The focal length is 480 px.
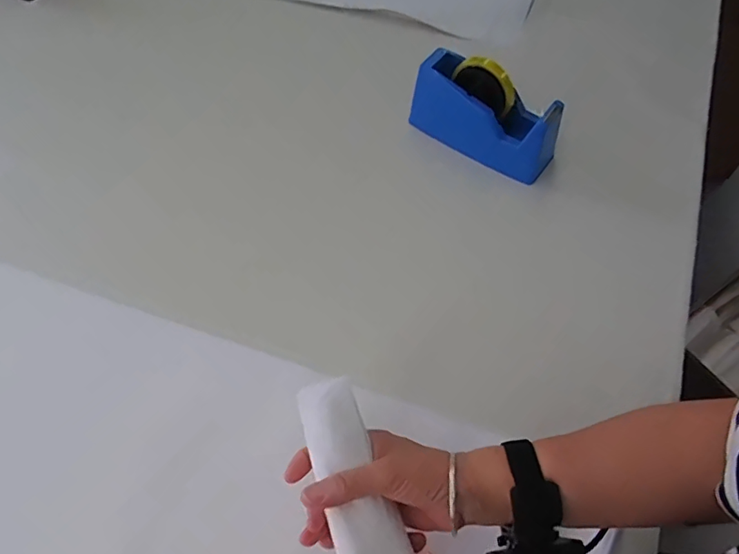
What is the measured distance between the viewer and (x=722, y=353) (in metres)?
1.146

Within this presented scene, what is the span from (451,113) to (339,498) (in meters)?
0.513

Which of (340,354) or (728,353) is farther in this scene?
(728,353)

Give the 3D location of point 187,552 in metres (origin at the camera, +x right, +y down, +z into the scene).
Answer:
(-0.280, 0.429, 0.760)

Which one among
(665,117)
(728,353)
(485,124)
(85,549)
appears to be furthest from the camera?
(728,353)

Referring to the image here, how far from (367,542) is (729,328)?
124.9cm

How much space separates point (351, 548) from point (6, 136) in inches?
33.29

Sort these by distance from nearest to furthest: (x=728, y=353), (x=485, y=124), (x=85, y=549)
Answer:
(x=485, y=124)
(x=85, y=549)
(x=728, y=353)

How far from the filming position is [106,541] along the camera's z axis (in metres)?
0.720

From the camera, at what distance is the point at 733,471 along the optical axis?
11.81 inches

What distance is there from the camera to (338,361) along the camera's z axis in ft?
2.926

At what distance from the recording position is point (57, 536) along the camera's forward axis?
690 mm

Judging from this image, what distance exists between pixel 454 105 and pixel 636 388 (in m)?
0.519

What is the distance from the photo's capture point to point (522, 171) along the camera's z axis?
2.152 feet

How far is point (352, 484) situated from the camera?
13.51 inches

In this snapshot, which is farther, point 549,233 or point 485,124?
point 549,233

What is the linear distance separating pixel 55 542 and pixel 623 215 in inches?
35.64

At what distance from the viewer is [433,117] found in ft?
2.226

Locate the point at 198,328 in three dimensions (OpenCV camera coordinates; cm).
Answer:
(-28.9, 8.9, 84.5)

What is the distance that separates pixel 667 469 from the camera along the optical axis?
12.97 inches

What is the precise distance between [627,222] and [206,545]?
80.6 centimetres

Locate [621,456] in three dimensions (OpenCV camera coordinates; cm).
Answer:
(18.8, 13.4, 34.4)
